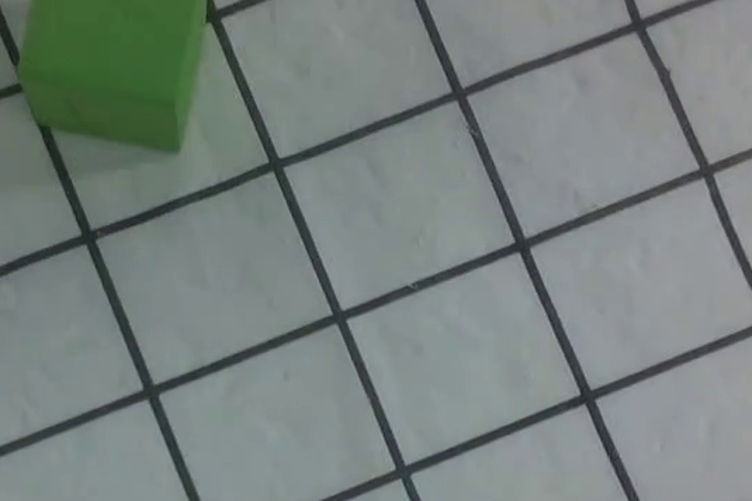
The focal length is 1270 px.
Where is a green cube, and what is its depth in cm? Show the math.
Pixel: (113, 37)
Endpoints: (26, 21), (197, 55)
Apparent span = √((197 − 26)² + (55 − 21)²) = 174 px
Real span ≈ 3.7 cm
Depth = focal length × real span ÷ apparent span = 1270 × 3.7 ÷ 174 = 27.0 cm
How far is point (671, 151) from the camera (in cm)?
30.9
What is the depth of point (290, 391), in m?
0.297
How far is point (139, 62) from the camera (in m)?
0.268
